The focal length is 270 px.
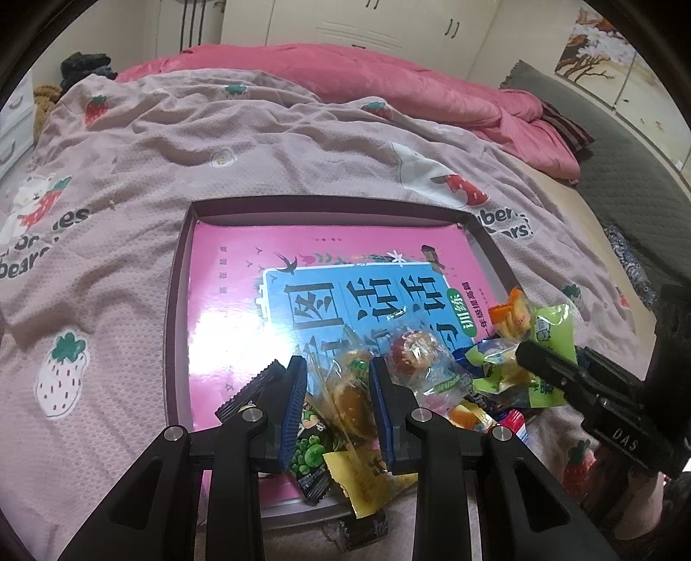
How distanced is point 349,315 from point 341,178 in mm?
187

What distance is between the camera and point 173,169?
23.6cm

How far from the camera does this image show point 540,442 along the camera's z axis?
0.554 ft

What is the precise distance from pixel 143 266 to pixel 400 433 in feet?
0.679

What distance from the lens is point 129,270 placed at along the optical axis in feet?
0.524

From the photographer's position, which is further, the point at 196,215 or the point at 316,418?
the point at 196,215

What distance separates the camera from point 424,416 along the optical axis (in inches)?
3.02

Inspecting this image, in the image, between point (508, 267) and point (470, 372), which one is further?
point (508, 267)

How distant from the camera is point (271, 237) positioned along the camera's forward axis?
0.219 meters

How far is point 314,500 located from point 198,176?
30.7 centimetres

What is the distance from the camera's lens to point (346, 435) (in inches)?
4.72

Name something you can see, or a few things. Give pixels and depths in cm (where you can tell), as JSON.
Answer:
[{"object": "clear-wrapped round bun", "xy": [347, 401]}, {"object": "yellow packet", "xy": [366, 479], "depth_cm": 10.6}, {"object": "pink quilt", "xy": [388, 86], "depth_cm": 48.3}, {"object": "green-pea snack packet", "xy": [309, 452], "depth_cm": 11.7}]

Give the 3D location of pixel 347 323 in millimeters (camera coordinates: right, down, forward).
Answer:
(5, 21, 194)

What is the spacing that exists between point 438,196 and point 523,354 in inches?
10.19

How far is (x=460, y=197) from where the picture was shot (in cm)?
32.7

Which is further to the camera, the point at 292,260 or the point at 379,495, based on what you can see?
the point at 292,260

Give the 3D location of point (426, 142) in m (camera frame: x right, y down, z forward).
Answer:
(0.142, -0.254, 0.373)

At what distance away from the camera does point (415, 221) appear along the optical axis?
0.896ft
